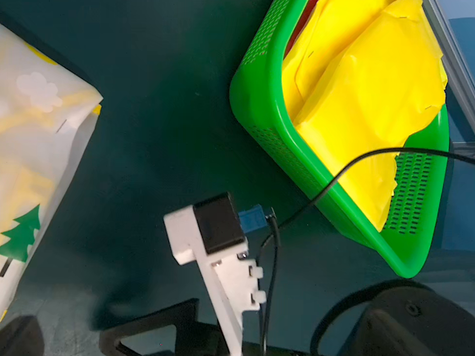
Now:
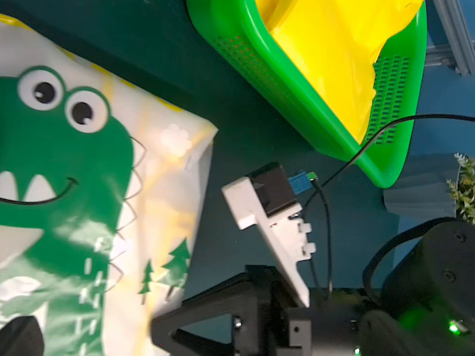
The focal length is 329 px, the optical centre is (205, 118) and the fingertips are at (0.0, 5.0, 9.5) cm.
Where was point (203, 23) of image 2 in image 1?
[243, 116]
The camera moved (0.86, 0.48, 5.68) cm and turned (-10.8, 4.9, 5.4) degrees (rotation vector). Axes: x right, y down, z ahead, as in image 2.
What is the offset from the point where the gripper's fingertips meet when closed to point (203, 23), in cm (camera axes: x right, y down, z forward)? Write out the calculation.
Same point in image 1: (243, 116)
Lens distortion: small, but non-square pixels can throw off triangulation
Estimated depth ~ 27.1 cm
Right of the camera ~ -0.1 cm
Down from the camera ~ -7.3 cm
From the fingertips = (right, down, depth) - fingertips = (-0.1, -7.3, 27.1) - (0.0, 5.0, 9.5) = (-0.1, -12.3, 17.6) cm
If I closed now, would that point be between the fingertips? no
